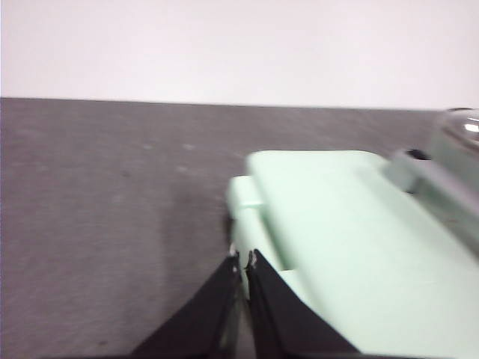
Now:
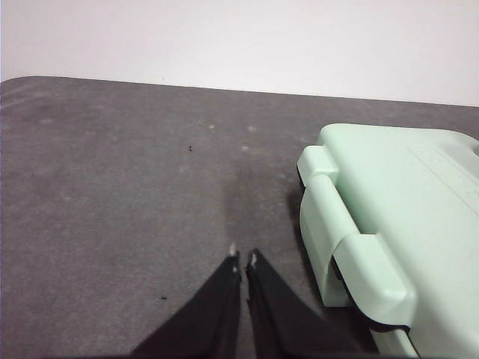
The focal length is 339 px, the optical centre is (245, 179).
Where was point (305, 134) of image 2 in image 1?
[241, 149]
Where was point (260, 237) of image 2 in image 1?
[197, 266]
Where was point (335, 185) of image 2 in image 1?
[262, 218]
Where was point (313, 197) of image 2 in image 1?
[242, 231]
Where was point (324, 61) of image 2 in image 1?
[256, 73]
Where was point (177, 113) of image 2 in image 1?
[110, 133]
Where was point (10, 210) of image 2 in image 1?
out of view
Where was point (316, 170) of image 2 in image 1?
[243, 203]
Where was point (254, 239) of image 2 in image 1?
[192, 270]
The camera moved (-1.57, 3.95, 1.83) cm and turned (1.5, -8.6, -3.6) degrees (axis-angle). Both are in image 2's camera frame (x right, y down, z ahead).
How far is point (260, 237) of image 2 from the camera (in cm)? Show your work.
Match in image 1: (197, 266)
Lens distortion: small
Corrected for the turn = (197, 266) rotated by (-1.5, 8.6, 3.6) degrees = (242, 273)
Parallax in y = 273 - 237 = 36 px
Pixels from centre = 273 - 179 = 94 px
Depth = (focal length * move down - pixels from centre * move ahead) / parallax = (339 * 3.95 - 94 * 1.83) / 36 = (1339.05 - 172.02) / 36 = 1167.03 / 36 = 32.4 cm
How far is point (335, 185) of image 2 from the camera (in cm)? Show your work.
Match in image 1: (262, 218)
Lens distortion: small
Corrected for the turn = (262, 218) rotated by (-1.5, 8.6, 3.6) degrees = (311, 230)
Parallax in y = 230 - 185 = 45 px
Pixels from centre = 230 - 179 = 51 px
Depth = (focal length * move down - pixels from centre * move ahead) / parallax = (339 * 3.95 - 51 * 1.83) / 45 = (1339.05 - 93.33) / 45 = 1245.72 / 45 = 27.7 cm
